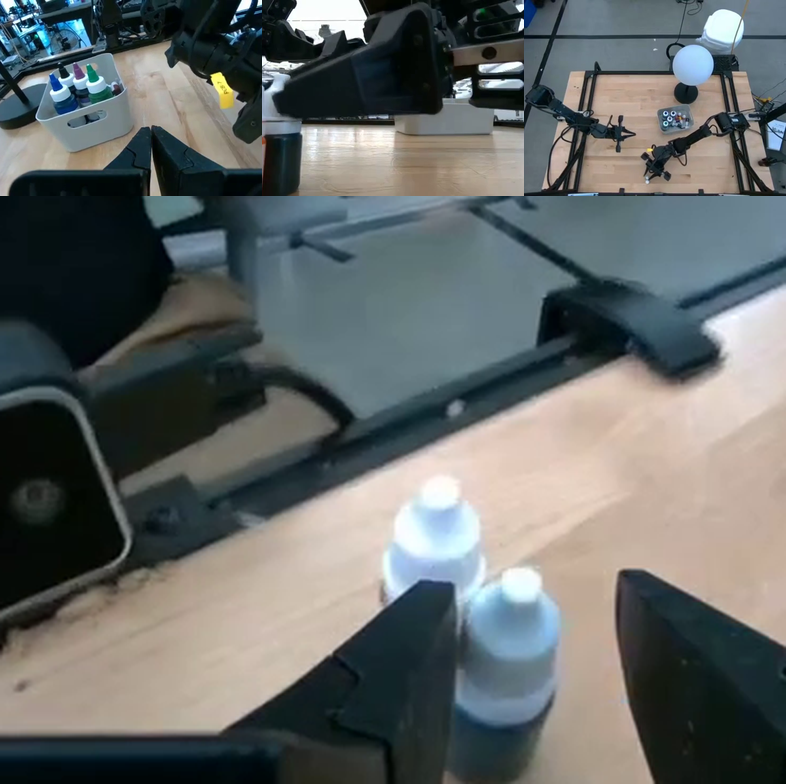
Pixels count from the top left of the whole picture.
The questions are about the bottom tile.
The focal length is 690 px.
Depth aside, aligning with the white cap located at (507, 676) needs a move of 0.2 inches to the left and 0.3 inches down.
